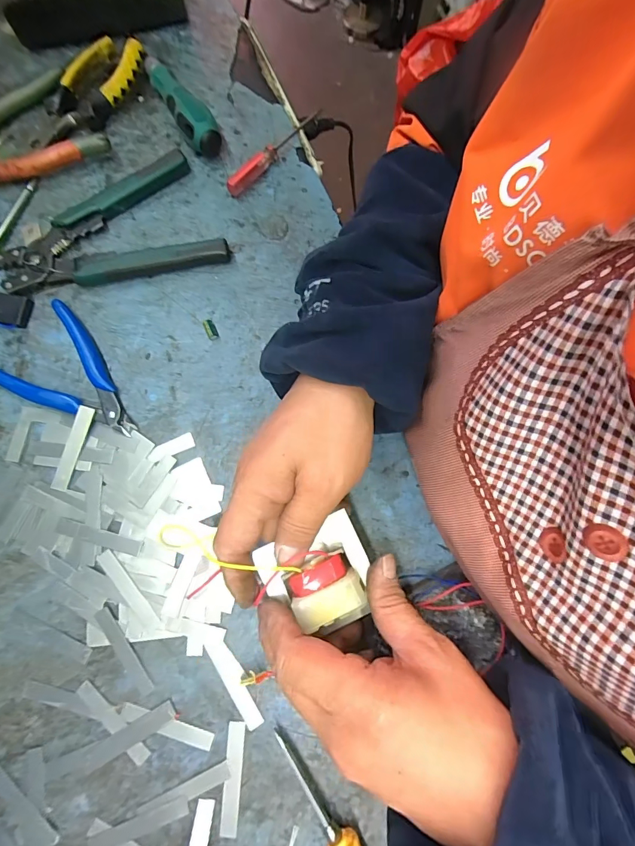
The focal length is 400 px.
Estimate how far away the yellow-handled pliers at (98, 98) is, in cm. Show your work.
Opposite edges: (133, 37), (44, 147)
Actual span parallel to the image plane ≈ 12.9 cm
Span in the image = sqrt((133 - 44)^2 + (147 - 37)^2) = 141 px
Distance from the camera = focal length * actual span / span in the image = 400 * 12.9 / 141 = 36.6 cm
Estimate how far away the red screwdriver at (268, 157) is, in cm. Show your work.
Opposite edges: (228, 191), (317, 113)
Actual span parallel to the image plane ≈ 10.8 cm
Span in the image = sqrt((317 - 228)^2 + (191 - 113)^2) = 118 px
Distance from the camera = focal length * actual span / span in the image = 400 * 10.8 / 118 = 36.6 cm
